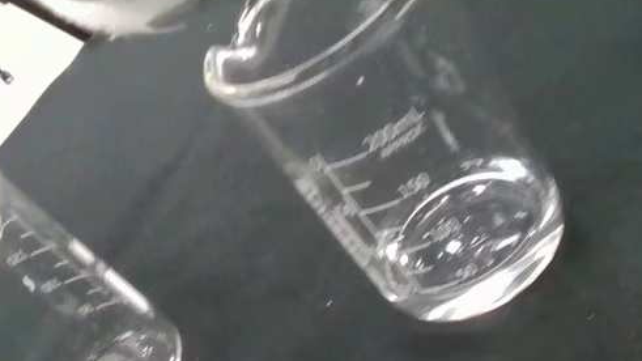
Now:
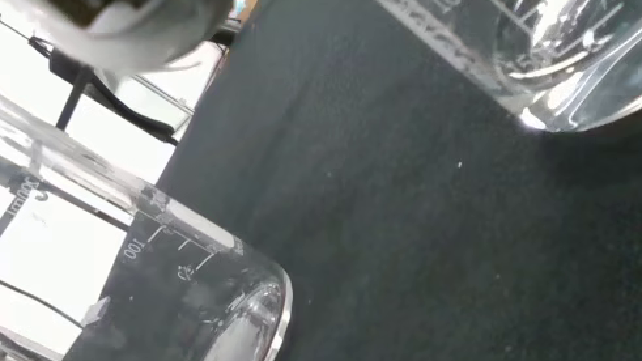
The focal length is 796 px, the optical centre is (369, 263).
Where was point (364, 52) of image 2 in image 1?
[246, 155]
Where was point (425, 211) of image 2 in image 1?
[301, 326]
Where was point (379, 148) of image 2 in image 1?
[262, 255]
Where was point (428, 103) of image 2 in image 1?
[306, 238]
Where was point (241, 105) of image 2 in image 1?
[100, 127]
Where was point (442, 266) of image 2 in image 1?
out of view
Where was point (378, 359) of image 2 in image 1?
out of view
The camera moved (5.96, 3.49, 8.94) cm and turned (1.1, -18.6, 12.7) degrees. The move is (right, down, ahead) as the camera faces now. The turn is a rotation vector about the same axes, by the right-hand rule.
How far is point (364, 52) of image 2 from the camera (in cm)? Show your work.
Same point in image 1: (246, 155)
Lens distortion: small
Corrected for the turn = (246, 155) rotated by (-1.1, 18.6, -12.7) degrees = (485, 172)
Disparity in x = 485 - 364 = 121 px
Pixels from centre = 485 - 369 = 116 px
Depth = (focal length * move right - pixels from centre * move ahead) / disparity = (796 * 5.96 - 116 * 8.94) / 121 = (4744.16 - 1037.04) / 121 = 3707.12 / 121 = 30.6 cm
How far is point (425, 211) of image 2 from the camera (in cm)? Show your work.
Same point in image 1: (301, 326)
Lens distortion: small
Corrected for the turn = (301, 326) rotated by (-1.1, 18.6, -12.7) degrees = (579, 328)
Disparity in x = 579 - 425 = 154 px
Pixels from centre = 579 - 369 = 210 px
Depth = (focal length * move right - pixels from centre * move ahead) / disparity = (796 * 5.96 - 210 * 8.94) / 154 = (4744.16 - 1877.4) / 154 = 2866.76 / 154 = 18.6 cm
